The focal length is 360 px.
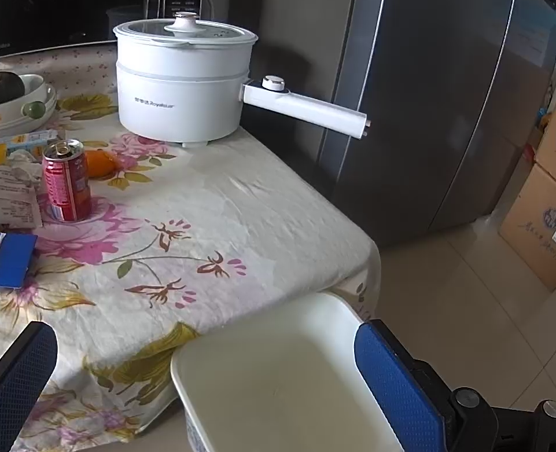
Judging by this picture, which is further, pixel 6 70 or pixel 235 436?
pixel 6 70

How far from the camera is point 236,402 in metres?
0.445

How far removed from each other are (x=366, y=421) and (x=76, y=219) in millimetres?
437

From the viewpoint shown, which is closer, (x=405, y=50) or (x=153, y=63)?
(x=153, y=63)

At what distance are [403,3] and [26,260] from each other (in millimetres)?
610

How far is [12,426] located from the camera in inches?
2.53

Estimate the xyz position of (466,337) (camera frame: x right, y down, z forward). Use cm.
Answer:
(47.0, 26.4, 75.2)

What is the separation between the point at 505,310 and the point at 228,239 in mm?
881

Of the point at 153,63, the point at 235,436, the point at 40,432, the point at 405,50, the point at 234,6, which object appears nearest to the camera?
the point at 40,432

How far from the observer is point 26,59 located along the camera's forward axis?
528mm

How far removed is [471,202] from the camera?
100.4cm

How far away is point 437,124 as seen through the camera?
67.2cm

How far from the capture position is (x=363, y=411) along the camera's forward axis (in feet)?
1.329

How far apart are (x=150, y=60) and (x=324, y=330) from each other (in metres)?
0.439

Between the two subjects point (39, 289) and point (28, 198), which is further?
point (28, 198)

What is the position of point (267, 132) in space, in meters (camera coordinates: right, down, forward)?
(-0.022, -0.220, 0.823)

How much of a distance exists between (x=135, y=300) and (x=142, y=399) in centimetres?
11.8

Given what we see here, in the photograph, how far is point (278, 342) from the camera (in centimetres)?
45.9

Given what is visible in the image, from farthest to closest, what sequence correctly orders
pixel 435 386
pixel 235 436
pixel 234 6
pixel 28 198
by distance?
pixel 234 6, pixel 235 436, pixel 28 198, pixel 435 386

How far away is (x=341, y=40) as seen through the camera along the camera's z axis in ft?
1.771

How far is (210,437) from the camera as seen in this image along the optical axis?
274 millimetres

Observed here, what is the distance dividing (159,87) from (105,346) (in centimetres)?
36.7

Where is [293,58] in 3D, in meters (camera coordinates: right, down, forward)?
(0.042, -0.342, 0.677)
